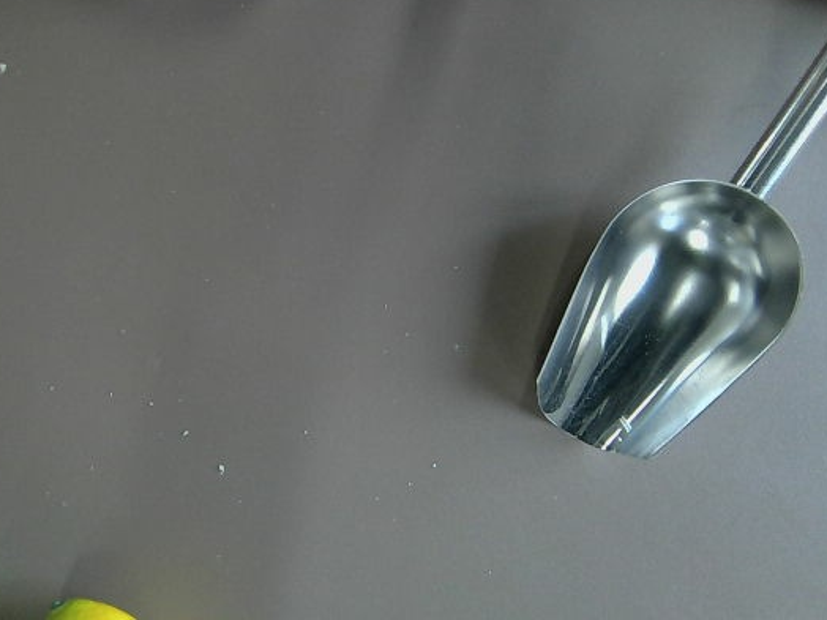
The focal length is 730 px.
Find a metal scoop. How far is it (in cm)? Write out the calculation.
Position in the image: (688, 284)
Edge pixels: (654, 189), (786, 321)
Size in pixels = √((786 − 654)² + (321 − 189)²) = 187 px
Real size ≈ 9.0 cm
Depth = focal length × real size / size in pixels = 730 × 9.0 / 187 = 35.1 cm
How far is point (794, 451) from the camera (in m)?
0.384
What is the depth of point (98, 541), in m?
0.389
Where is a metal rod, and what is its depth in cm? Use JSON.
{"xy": [812, 100], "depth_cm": 35.1}
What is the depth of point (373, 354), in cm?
39.4
